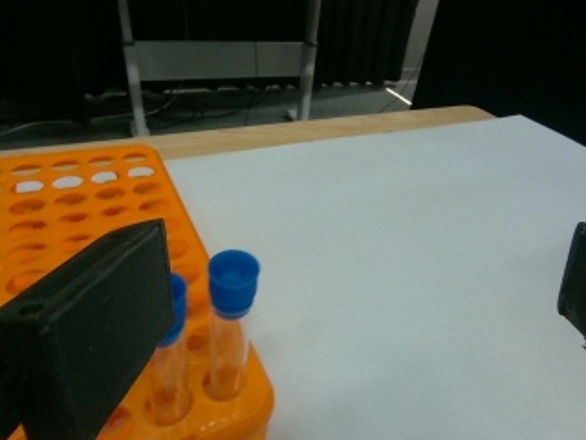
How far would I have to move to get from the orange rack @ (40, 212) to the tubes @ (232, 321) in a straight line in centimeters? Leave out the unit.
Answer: 17.6
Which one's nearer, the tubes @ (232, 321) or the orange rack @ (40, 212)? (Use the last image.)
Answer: tubes
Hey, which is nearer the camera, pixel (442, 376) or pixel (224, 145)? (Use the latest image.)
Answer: pixel (442, 376)
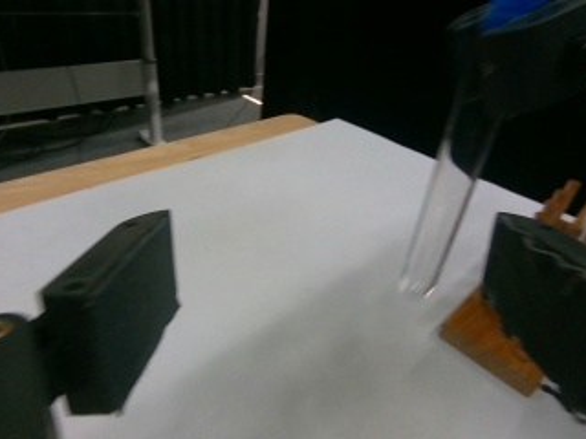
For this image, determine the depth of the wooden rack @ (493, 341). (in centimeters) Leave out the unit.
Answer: 27.1
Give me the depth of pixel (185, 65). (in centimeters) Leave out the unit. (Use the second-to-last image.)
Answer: 164.1
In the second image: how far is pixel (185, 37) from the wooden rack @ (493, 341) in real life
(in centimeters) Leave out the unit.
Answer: 232.9
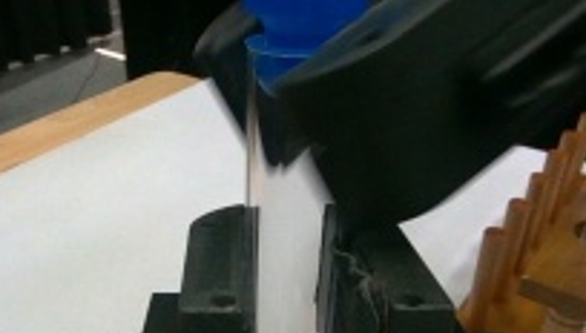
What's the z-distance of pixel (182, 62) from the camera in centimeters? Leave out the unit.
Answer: 152.6
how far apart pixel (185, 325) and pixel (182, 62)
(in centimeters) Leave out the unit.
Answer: 149.8
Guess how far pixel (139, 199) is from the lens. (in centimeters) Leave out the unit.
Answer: 43.2
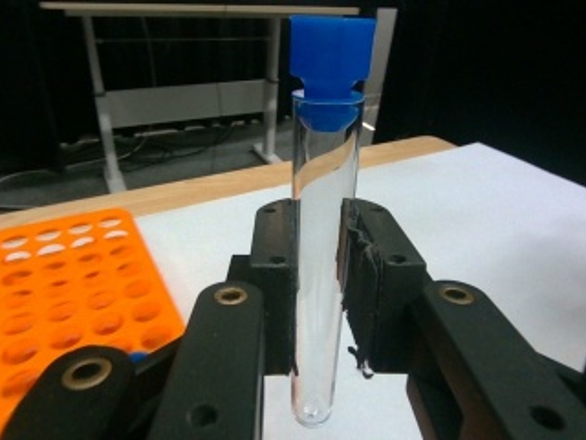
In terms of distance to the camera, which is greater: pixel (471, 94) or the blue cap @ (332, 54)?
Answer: pixel (471, 94)
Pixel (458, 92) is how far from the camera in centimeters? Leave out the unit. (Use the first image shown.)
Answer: 140.8
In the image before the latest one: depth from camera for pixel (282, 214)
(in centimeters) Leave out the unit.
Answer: 7.5
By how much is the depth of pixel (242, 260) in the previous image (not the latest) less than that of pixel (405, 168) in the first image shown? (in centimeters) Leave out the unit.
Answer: 35.6
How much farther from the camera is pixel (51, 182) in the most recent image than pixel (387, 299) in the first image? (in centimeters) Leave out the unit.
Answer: 140.7
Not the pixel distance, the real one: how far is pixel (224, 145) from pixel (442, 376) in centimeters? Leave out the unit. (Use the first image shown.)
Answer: 34.9
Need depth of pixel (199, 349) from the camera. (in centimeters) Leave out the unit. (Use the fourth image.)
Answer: 5.8
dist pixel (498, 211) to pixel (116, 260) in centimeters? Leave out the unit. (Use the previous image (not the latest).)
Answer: 25.9
